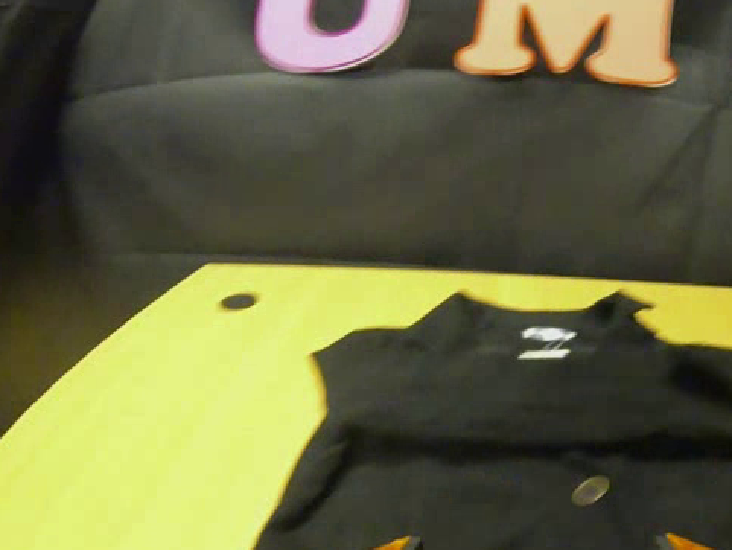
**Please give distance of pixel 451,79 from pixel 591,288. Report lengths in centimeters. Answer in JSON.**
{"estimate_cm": 39.3}

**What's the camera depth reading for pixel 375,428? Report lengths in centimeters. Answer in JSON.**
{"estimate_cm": 33.0}

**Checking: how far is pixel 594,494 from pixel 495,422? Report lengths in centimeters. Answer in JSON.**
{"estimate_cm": 9.1}

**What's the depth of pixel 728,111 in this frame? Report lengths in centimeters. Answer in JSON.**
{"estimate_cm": 52.2}

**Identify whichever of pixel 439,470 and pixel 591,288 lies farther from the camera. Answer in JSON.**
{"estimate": "pixel 591,288"}

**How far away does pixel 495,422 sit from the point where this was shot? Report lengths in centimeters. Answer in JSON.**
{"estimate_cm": 31.3}

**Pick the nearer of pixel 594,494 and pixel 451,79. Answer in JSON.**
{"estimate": "pixel 594,494"}

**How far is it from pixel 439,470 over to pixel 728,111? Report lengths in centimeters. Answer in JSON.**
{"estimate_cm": 67.1}

